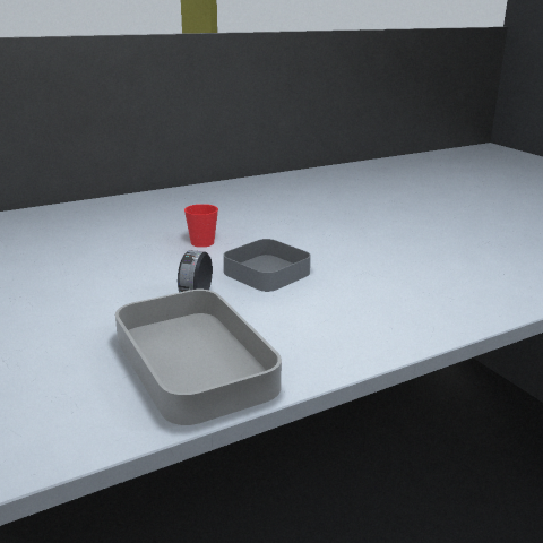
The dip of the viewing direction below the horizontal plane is 24°.
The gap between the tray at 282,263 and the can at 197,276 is 54 mm.
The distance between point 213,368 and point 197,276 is 201 mm.
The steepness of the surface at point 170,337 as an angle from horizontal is 0°.
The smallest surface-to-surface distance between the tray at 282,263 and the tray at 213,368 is 121 mm.
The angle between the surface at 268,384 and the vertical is 0°.
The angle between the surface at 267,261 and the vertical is 90°.
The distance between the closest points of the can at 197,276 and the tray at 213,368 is 16 mm.
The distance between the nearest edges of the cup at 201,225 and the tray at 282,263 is 105 mm.
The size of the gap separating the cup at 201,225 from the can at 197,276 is 179 mm.
